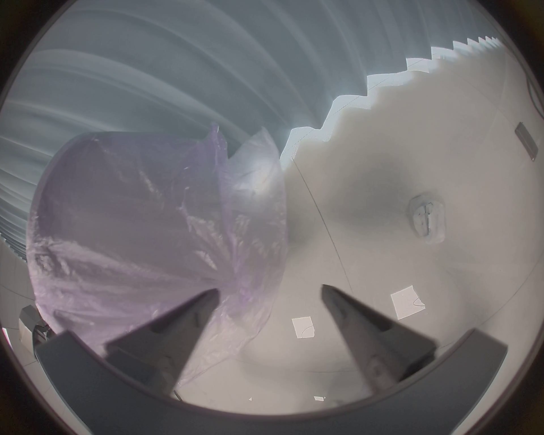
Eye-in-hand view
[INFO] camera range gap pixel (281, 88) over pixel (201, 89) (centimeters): 6.3
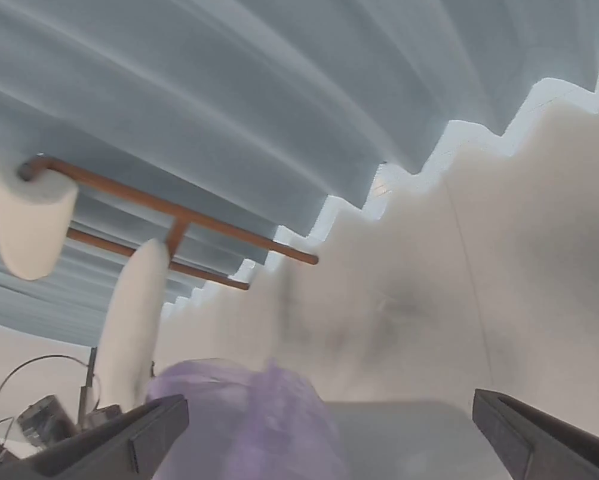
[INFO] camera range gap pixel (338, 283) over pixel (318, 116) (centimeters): 16.3
